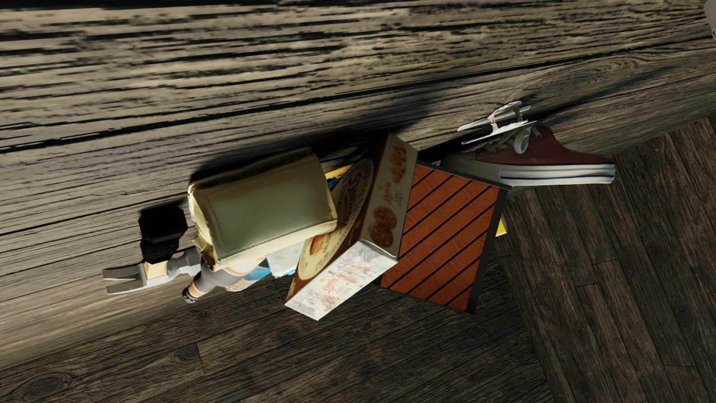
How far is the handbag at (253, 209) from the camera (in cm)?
47.4
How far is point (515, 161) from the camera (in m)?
0.68
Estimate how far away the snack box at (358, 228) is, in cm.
50.7
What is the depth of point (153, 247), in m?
0.60
